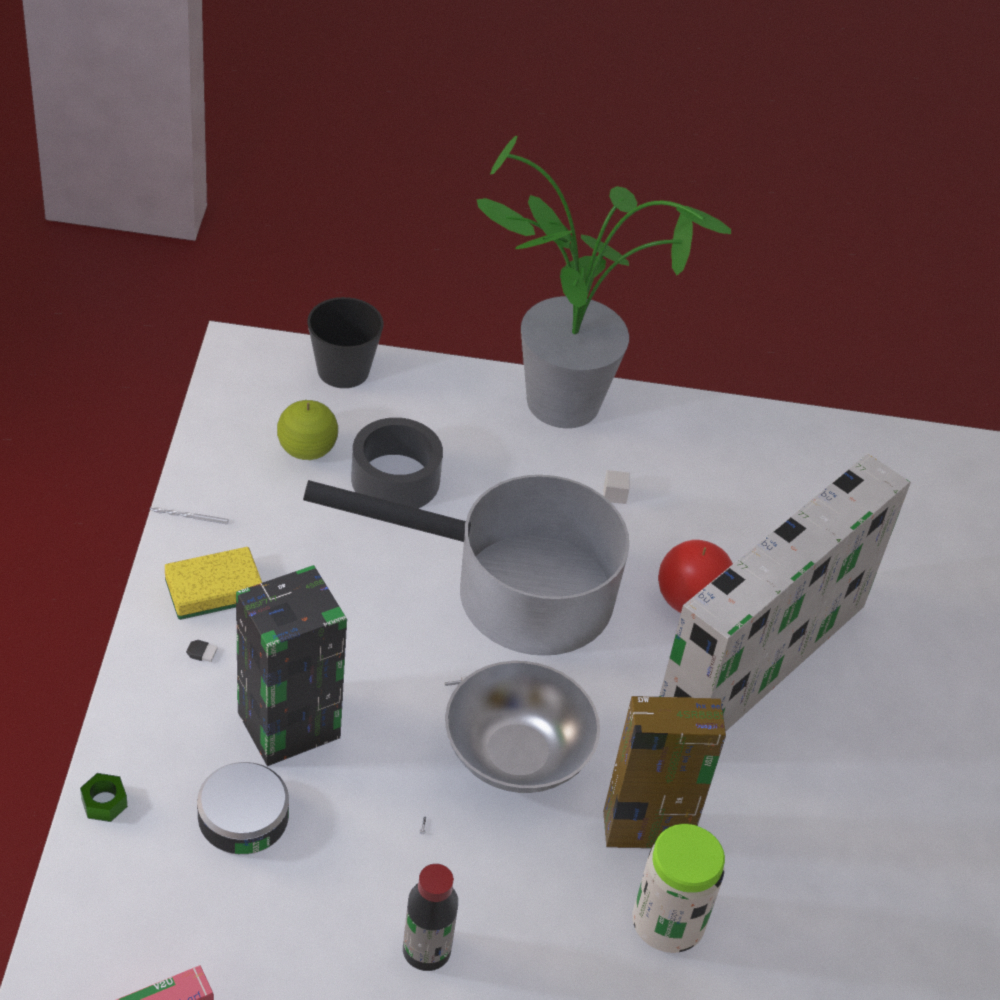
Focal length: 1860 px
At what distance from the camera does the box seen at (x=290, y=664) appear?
roughly 1.70 m

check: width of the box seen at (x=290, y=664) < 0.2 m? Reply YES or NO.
YES

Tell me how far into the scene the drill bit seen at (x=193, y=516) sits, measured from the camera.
roughly 2.00 m

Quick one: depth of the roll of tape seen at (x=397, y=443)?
roughly 2.08 m

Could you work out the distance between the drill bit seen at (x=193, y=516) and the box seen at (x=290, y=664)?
roughly 0.36 m

